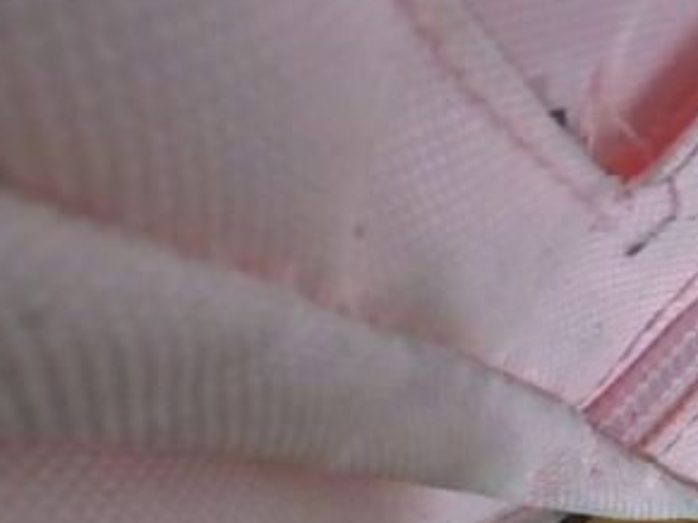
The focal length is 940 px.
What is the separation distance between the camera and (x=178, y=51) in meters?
0.050

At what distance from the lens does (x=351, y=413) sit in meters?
0.069

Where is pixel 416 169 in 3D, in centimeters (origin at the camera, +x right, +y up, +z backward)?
(0.5, 0.6, -6.8)

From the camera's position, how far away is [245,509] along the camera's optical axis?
64 mm

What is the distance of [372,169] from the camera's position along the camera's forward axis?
0.212ft

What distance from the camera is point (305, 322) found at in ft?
0.203

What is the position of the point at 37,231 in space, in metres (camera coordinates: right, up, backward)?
(-0.015, 0.001, -0.046)

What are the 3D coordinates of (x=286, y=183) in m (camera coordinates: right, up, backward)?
(-0.004, 0.005, -0.059)

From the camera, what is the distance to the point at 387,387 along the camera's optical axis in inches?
2.78

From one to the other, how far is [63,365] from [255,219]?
0.051 ft

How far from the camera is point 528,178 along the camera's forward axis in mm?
77

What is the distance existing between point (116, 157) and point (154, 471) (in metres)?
0.020

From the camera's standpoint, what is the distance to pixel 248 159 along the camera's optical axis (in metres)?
0.056

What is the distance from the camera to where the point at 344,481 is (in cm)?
7.5
